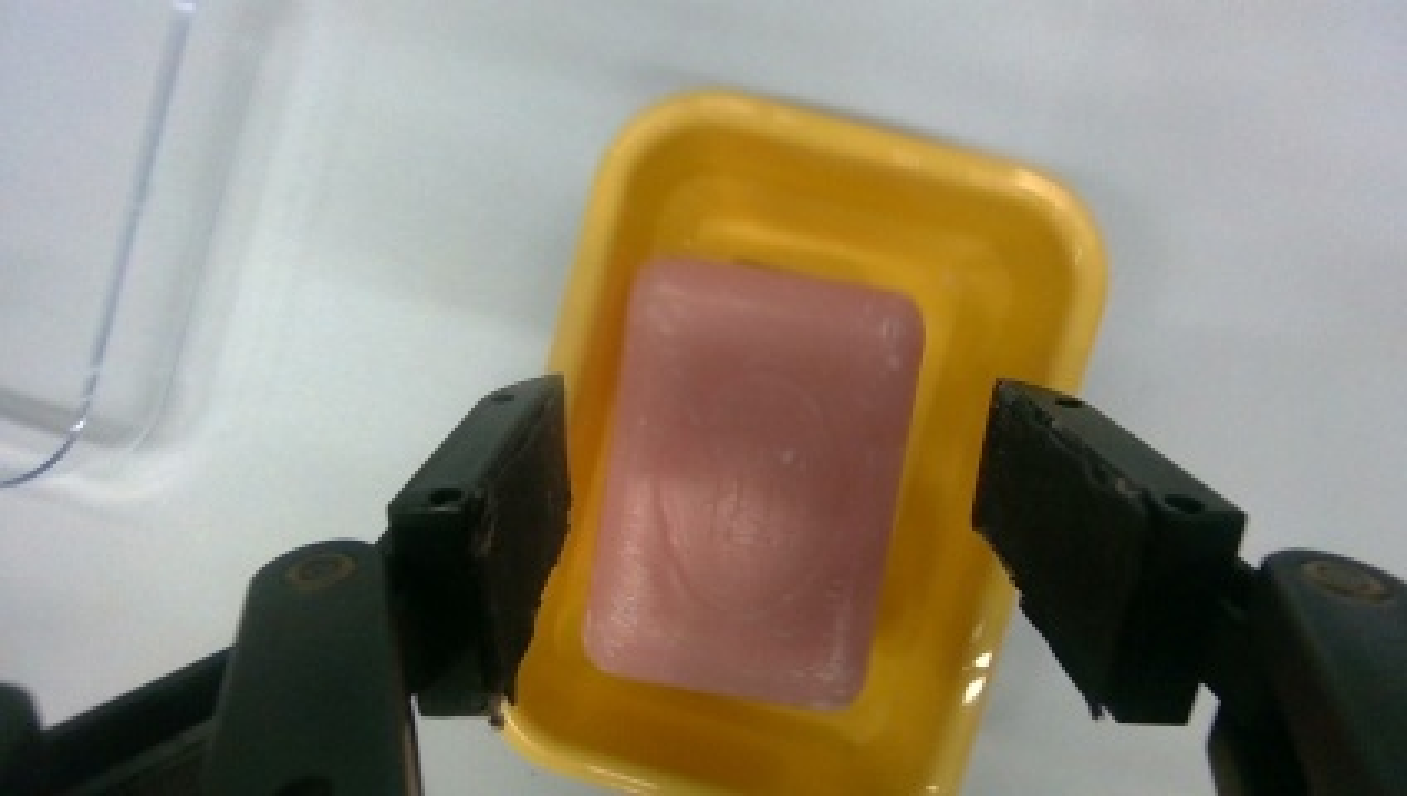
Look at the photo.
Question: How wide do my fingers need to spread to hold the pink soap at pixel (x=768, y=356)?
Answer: about 5.1 centimeters

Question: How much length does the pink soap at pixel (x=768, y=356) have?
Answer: about 7.5 centimeters

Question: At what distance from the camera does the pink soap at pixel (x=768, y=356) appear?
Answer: about 12.3 centimeters

